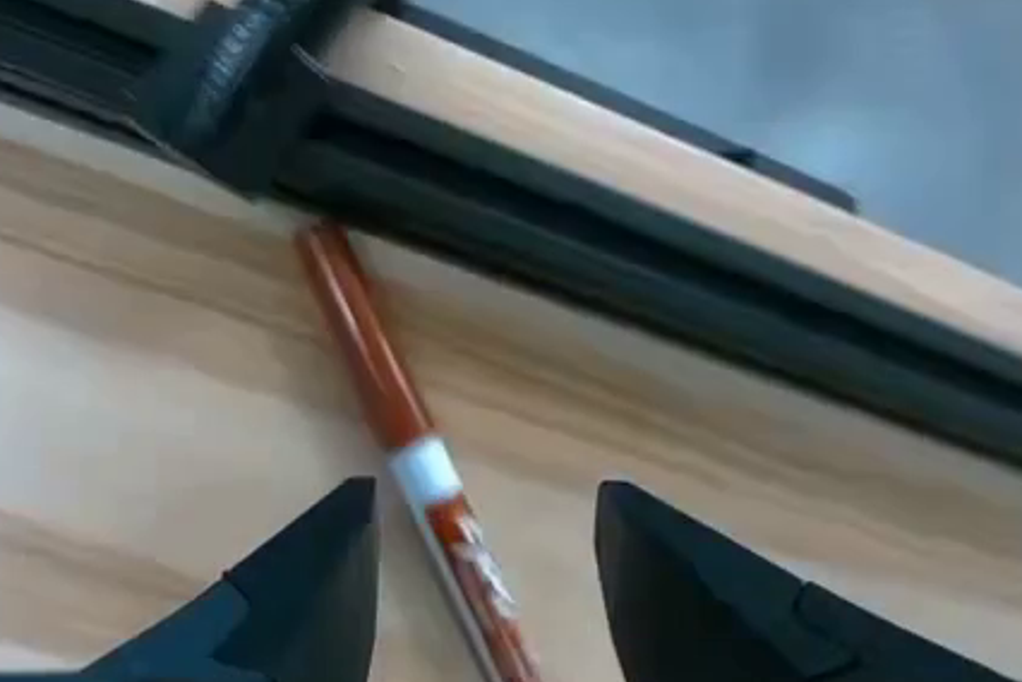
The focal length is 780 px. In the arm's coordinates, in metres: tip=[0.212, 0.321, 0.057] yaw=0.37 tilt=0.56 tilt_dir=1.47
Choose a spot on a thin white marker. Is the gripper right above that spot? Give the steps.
Thin white marker: at (430, 512)
Going straight down, the gripper lands at: (435, 518)
Offset right in the image ≈ -0.001 m
Offset up in the image ≈ 0.000 m
Image right, in the arm's axes = (cos(yaw), sin(yaw)) = (cos(0.37), sin(0.37)) = (0.932, 0.362)
Image up, in the arm's axes = (-sin(yaw), cos(yaw)) = (-0.362, 0.932)
Move = offset right × image right + offset up × image up = -0.001 × (0.932, 0.362) + 0.000 × (-0.362, 0.932) = (-0.001, 0.000) m
New position = tip + move = (0.212, 0.321) + (-0.001, 0.000) = (0.211, 0.321) m
Distance to move = √((-0.001)² + 0.000²) = 0.001 m
Lined up (within 0.02 m)? 0.001 < 0.02, so yes
